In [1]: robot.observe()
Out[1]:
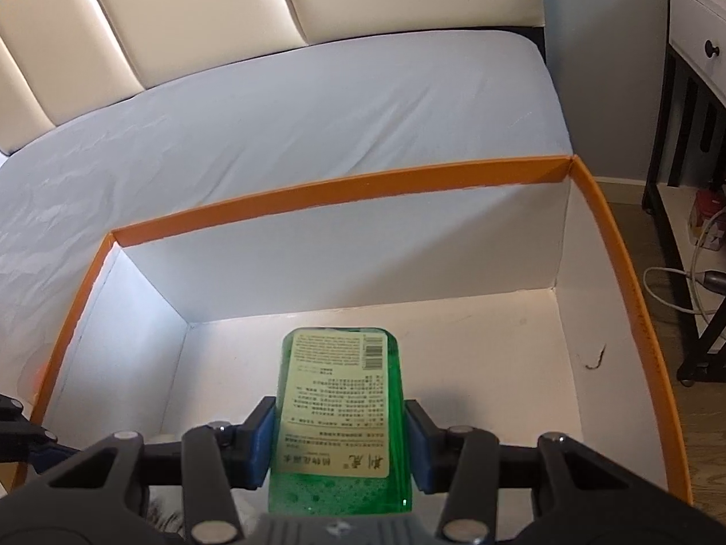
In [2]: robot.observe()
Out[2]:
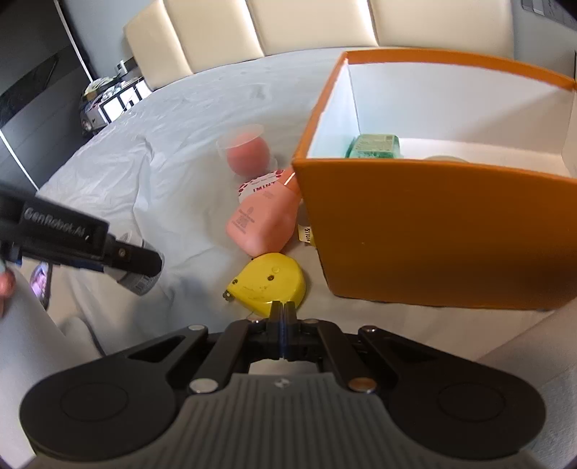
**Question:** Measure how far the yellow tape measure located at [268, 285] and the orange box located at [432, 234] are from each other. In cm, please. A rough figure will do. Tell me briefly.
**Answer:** About 12 centimetres.

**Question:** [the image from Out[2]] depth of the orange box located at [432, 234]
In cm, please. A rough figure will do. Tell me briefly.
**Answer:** I'd say 11 centimetres.

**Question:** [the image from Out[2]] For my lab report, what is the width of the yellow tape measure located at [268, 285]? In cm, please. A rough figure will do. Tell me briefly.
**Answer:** Best guess: 5 centimetres.

